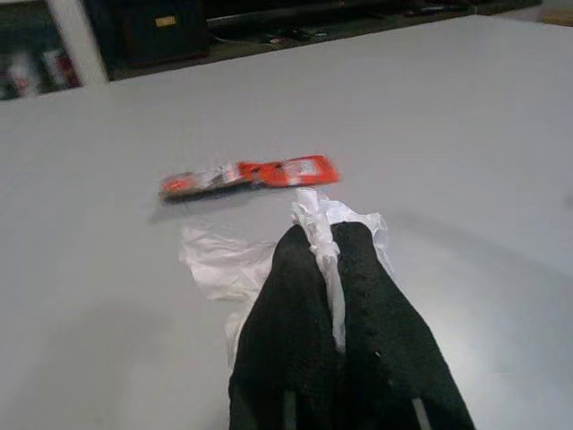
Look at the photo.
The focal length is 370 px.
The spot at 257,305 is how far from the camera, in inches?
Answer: around 2.6 inches
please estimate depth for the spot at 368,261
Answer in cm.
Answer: around 7.2 centimeters
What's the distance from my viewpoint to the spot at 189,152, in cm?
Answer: around 37.4 centimeters
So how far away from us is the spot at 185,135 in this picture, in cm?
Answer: around 40.8 centimeters
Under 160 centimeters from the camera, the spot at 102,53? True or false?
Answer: true
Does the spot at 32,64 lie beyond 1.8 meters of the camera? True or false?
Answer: false
